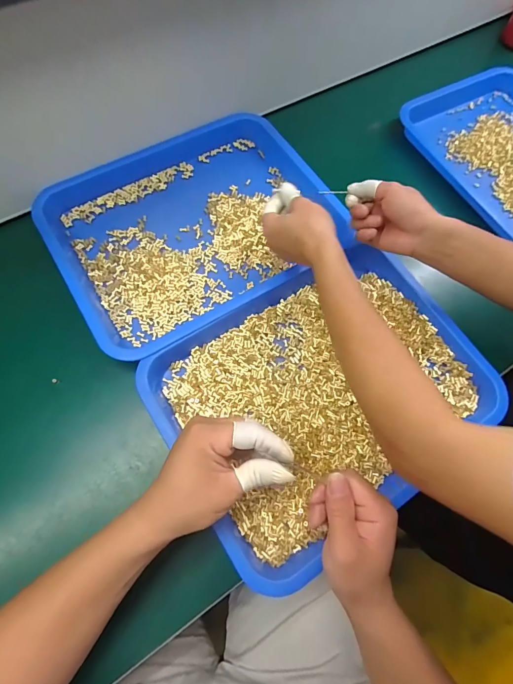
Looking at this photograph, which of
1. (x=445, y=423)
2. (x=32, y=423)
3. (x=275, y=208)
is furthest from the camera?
(x=32, y=423)

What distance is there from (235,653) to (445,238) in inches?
22.54

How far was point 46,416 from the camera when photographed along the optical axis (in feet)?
2.60

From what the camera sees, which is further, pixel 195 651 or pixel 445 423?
pixel 195 651

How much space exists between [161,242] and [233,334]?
0.577ft

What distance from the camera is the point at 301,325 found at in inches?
18.55

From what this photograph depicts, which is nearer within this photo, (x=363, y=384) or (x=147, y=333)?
(x=363, y=384)

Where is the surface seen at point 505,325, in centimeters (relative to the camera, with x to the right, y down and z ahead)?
(40.3, -2.6, 56.5)

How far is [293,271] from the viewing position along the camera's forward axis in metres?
0.47

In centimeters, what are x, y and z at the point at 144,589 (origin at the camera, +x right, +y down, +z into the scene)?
(-11.4, 25.2, 35.6)

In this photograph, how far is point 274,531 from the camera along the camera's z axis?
0.38 metres

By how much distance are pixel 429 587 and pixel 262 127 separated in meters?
1.26

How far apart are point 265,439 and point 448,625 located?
3.740 feet

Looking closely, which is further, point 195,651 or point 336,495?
point 195,651

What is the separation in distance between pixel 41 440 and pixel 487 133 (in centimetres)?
108.5

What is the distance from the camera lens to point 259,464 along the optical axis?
0.955ft

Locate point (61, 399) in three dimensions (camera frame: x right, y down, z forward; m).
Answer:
(-0.451, 0.134, 0.809)

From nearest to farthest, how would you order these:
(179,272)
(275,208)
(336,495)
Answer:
(336,495)
(275,208)
(179,272)

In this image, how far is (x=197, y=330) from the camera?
44.1cm

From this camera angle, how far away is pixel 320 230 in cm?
36.6

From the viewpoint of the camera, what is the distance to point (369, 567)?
0.949 feet

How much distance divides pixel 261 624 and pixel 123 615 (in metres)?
0.20

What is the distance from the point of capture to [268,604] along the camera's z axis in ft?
1.51
